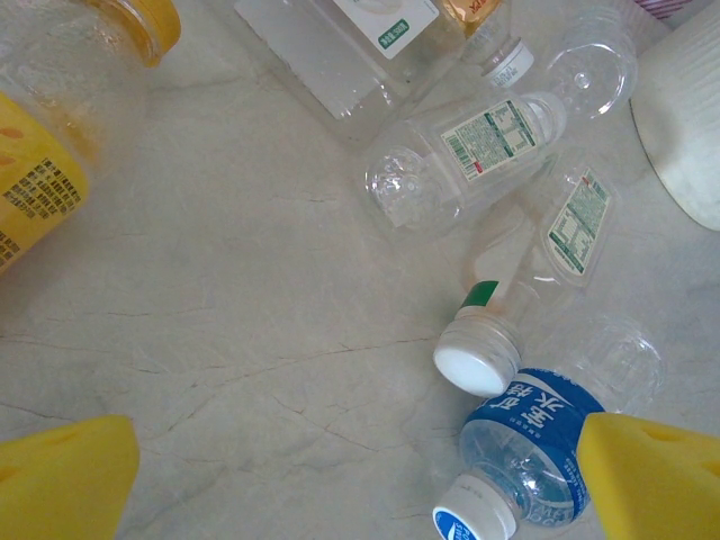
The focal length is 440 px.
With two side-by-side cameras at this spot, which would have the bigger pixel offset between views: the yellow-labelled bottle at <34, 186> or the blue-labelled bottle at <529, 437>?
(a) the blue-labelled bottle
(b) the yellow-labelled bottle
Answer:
b
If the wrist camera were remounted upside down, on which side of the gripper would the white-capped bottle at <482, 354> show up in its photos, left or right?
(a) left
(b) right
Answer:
a
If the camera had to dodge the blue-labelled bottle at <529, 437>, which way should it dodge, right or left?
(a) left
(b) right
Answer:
a
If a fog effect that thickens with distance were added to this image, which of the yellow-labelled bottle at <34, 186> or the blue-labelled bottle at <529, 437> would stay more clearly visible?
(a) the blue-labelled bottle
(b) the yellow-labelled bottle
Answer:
b
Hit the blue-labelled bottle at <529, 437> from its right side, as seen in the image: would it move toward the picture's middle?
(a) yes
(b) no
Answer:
a
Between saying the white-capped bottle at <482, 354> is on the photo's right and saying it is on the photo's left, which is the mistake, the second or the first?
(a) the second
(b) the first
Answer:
a
